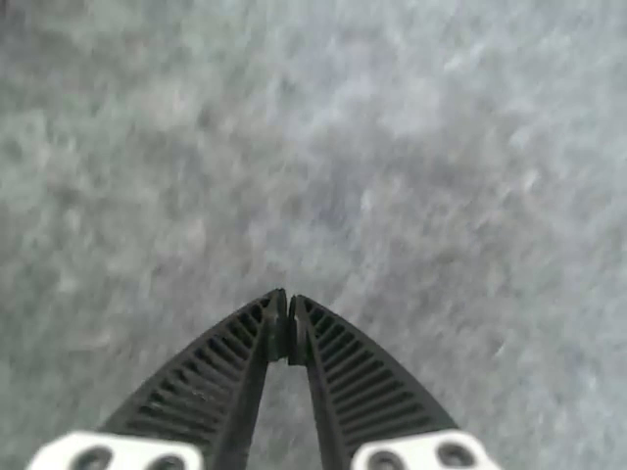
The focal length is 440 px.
Q: Depth ordering question: pixel [162, 410] in front of pixel [416, 324] relative to the camera?
A: yes
Q: Looking at this photo, what's the depth of pixel [253, 61]? Use centimetres. Tell me briefly.
A: Pixel [253, 61] sits about 14.6cm away.
Q: Can you see whether pixel [119, 305] or pixel [376, 213] is farther from the camera? Tell me briefly.
A: Looks like pixel [376, 213].
Q: Guess how far pixel [296, 266] is from the lens. Use centimetres. Tell me briefly.
A: Estimated at 14.0cm.
Q: How far back from the lens is pixel [14, 98]? Use centimetres. Tell me briefly.
A: Close to 12.9cm.
